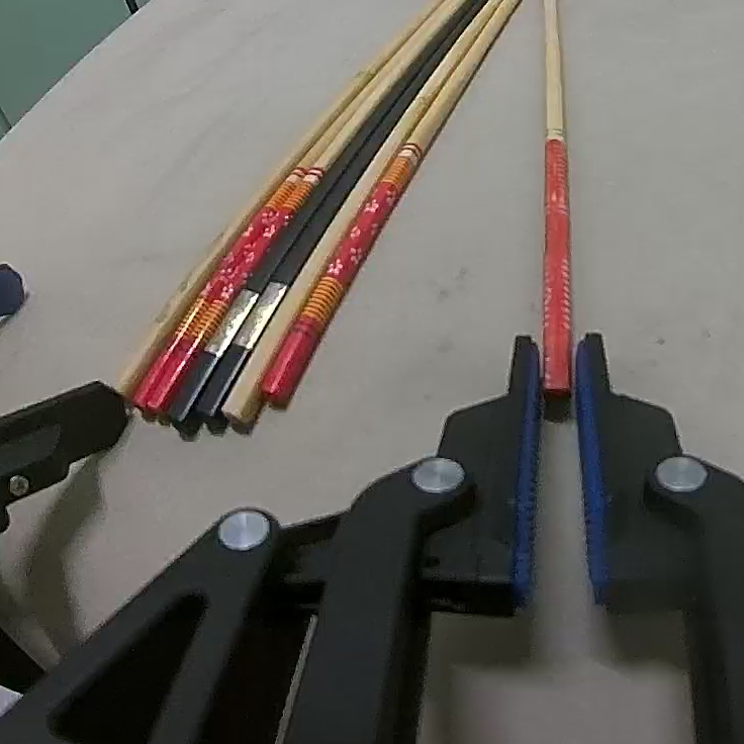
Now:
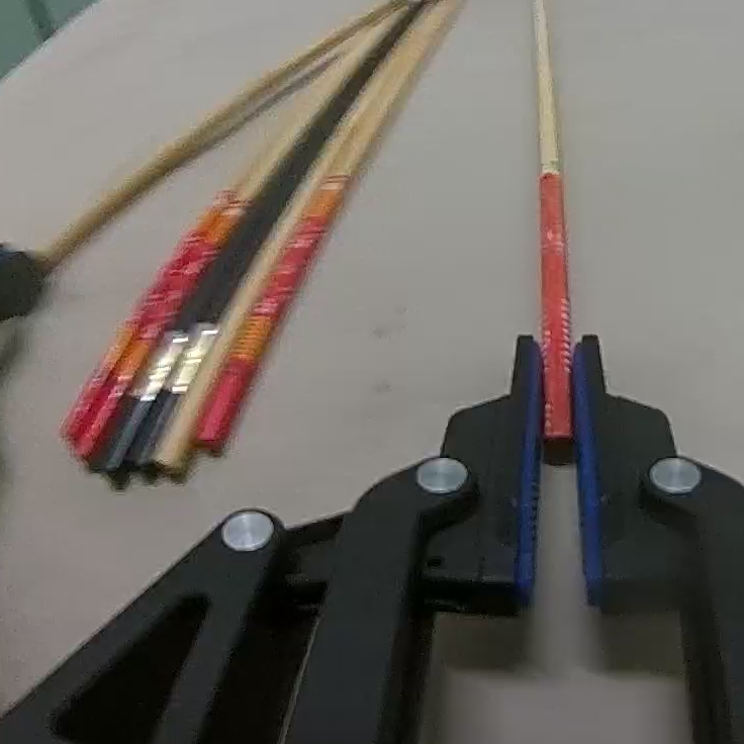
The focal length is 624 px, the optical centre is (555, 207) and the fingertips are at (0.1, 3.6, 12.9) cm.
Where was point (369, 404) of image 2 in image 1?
[426, 363]
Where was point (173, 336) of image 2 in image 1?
[245, 295]
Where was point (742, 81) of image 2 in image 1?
out of view
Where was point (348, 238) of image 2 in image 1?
[417, 203]
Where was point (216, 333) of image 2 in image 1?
[286, 292]
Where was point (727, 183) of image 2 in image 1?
out of view
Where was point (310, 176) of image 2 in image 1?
[386, 144]
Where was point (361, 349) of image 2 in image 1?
[424, 309]
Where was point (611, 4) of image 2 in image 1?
out of view
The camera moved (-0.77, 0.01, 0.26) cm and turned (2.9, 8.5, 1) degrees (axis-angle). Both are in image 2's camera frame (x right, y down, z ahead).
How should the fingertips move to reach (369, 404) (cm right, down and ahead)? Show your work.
Same point in image 1: (426, 363)
Lens distortion: too large to triangulate
Depth ≈ 12.7 cm
Right of the camera ≈ -4.1 cm
Down from the camera ≈ 4.3 cm
Offset = (right, down, depth) - fingertips = (-4.1, 4.3, 12.7) - (0.1, 3.6, 12.9) = (-4.2, 0.7, -0.2) cm
If I closed now, would that point be between the fingertips? maybe
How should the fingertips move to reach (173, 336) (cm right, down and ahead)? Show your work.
Same point in image 1: (245, 295)
Lens distortion: too large to triangulate
Depth ≈ 13.4 cm
Right of the camera ≈ -9.7 cm
Down from the camera ≈ 3.3 cm
Offset = (right, down, depth) - fingertips = (-9.7, 3.3, 13.4) - (0.1, 3.6, 12.9) = (-9.8, -0.3, 0.5) cm
If I closed now, would that point be between the fingertips? no
